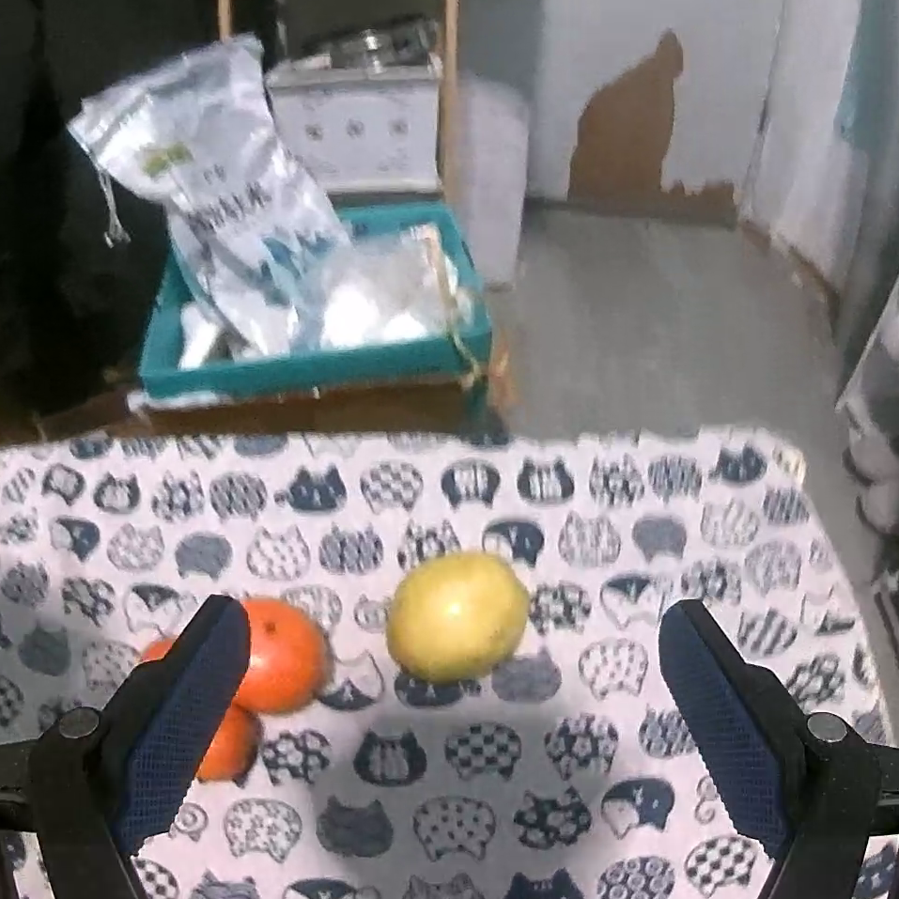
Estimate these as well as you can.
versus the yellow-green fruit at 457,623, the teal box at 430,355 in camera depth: farther
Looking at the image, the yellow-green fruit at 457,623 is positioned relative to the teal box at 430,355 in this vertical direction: down.
